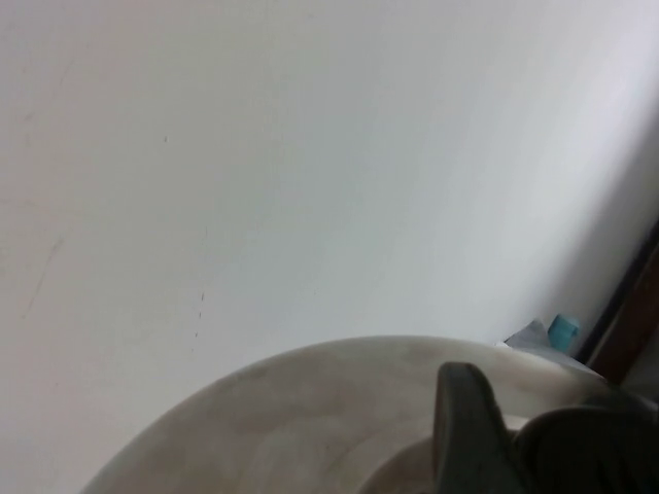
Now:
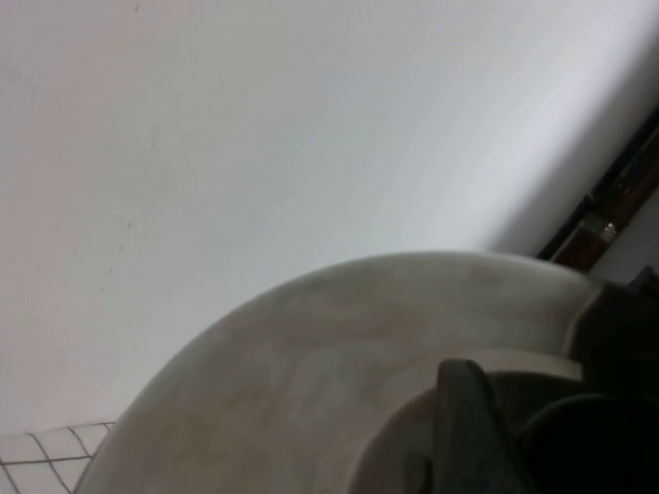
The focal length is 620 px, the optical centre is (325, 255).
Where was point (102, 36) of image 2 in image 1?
[152, 189]
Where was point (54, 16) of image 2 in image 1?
[113, 187]
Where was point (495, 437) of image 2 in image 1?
on the gripper
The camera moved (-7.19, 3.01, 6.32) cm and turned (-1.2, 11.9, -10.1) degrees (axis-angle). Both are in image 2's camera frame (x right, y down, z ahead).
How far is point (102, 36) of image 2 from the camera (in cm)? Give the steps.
Match in image 1: (152, 189)
Lens distortion: small
Without the rotation = (152, 189) rotated by (1.2, -11.9, 10.1) degrees = (20, 126)
Shift in y = 126 − 36 = 90 px
Pixels from centre = 126 − 255 = -129 px
Depth = (focal length × move down − pixels from centre × move ahead) ÷ shift = (620 × 3.01 − (-129) × 6.32) ÷ 90 = (1866.2 − (-815.28)) ÷ 90 = 2681.48 ÷ 90 = 29.8 cm
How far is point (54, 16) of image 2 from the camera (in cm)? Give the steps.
Match in image 1: (113, 187)
Lens distortion: small
Without the rotation = (113, 187) rotated by (1.2, -11.9, 10.1) degrees = (-26, 114)
Shift in y = 114 − 16 = 98 px
Pixels from centre = 114 − 255 = -141 px
Depth = (focal length × move down − pixels from centre × move ahead) ÷ shift = (620 × 3.01 − (-141) × 6.32) ÷ 98 = (1866.2 − (-891.12)) ÷ 98 = 2757.32 ÷ 98 = 28.1 cm
